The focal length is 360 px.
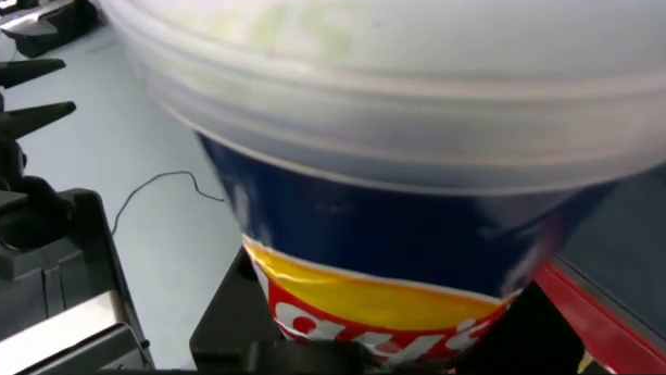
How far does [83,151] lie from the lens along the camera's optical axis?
1.81m

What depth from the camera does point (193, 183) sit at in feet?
5.11

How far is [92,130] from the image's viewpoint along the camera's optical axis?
188.8 centimetres

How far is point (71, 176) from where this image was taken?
1.72 meters

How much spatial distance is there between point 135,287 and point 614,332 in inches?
57.16

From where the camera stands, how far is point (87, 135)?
1.88 metres

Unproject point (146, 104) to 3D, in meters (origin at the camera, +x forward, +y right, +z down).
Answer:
(1.942, -1.025, -0.452)

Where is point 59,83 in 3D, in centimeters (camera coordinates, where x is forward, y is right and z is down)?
(222.1, -171.9, -65.6)

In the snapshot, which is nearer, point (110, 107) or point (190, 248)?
point (190, 248)

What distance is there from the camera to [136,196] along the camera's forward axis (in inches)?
62.19

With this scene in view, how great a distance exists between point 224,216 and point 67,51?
2.02 metres

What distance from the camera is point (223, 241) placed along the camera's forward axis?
4.501 ft

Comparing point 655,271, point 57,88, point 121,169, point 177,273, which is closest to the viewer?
point 655,271

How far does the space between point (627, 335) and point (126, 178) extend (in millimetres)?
1829

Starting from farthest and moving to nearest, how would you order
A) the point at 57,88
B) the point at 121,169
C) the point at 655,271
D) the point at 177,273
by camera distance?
the point at 57,88 → the point at 121,169 → the point at 177,273 → the point at 655,271

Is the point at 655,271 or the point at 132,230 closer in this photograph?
the point at 655,271

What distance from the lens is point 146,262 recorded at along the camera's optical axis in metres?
1.38

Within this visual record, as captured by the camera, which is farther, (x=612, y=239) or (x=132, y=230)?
(x=132, y=230)

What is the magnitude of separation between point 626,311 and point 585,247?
0.05 m

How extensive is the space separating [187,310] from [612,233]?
4.166 feet

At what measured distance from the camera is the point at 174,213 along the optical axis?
1.49 meters

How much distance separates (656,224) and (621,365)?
0.392 feet

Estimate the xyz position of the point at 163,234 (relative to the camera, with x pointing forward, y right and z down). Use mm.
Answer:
(1443, -690, 190)
